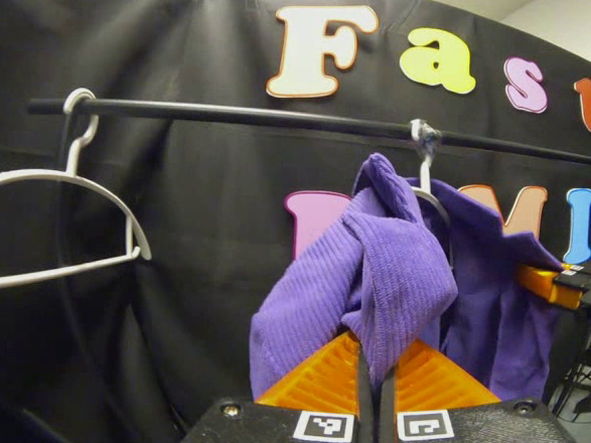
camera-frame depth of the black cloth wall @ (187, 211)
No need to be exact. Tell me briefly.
Somewhere near 643 mm.
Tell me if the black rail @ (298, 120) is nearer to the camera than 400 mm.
Yes
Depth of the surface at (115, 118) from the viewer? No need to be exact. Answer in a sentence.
It's 485 mm away.
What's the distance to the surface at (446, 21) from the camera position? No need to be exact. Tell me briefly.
Depth: 708 mm.
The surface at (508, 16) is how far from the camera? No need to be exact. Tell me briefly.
Maybe 1534 mm.
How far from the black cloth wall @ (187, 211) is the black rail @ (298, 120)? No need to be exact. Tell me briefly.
Best guess: 429 mm.
